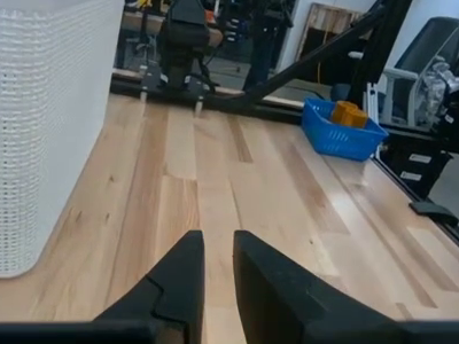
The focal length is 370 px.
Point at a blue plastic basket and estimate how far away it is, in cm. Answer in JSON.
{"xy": [337, 140], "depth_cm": 62.6}
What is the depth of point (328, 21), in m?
4.291
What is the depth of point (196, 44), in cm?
68.4
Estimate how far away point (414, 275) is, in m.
0.383
